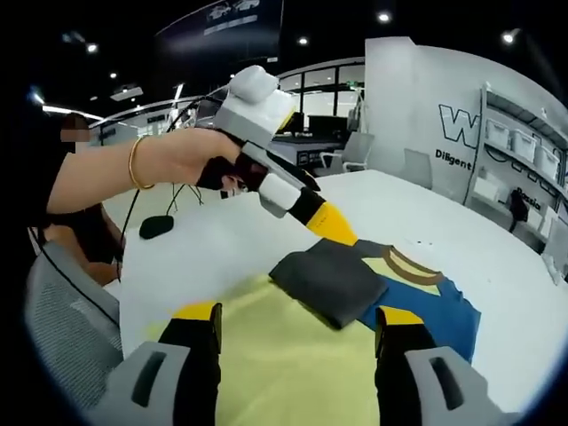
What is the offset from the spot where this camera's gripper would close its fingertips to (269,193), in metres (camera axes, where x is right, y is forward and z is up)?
(-0.032, 0.026, 0.079)

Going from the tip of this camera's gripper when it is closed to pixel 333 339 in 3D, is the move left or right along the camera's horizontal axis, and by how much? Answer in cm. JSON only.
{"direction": "right", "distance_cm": 3.5}

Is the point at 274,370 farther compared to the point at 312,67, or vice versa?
the point at 312,67

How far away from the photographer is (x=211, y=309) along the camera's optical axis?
87mm

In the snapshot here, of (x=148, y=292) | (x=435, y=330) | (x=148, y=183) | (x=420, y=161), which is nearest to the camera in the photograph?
(x=148, y=183)

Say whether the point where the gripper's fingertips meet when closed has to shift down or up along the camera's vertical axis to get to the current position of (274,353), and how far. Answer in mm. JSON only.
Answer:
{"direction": "down", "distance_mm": 93}

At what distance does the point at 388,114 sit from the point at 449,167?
3.476ft

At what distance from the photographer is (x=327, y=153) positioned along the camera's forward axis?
2.134 metres

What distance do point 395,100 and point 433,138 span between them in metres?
0.694

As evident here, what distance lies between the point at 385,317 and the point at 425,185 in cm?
206.7

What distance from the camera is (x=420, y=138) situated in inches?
72.26

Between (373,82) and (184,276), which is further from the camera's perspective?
(373,82)

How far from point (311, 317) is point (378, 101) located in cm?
268.4

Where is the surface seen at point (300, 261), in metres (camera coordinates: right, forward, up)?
(0.010, 0.305, -0.065)

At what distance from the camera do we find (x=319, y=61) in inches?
107.53

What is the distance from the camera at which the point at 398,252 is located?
33.9 centimetres

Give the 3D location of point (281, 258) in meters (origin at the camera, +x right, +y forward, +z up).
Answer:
(-0.022, 0.323, -0.065)

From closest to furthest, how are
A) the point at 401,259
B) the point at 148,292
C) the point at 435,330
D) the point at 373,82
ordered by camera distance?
1. the point at 435,330
2. the point at 148,292
3. the point at 401,259
4. the point at 373,82

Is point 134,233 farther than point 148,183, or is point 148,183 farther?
point 134,233

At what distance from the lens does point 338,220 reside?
0.171 m

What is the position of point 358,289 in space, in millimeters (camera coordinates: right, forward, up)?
(97, 256, -102)

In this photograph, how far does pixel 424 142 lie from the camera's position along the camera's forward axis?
1814 millimetres

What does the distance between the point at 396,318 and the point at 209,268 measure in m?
0.291

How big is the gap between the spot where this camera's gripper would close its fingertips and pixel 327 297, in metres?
0.130

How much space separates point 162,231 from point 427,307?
21.65 inches

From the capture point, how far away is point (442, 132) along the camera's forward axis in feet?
5.235

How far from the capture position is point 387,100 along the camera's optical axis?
187.4cm
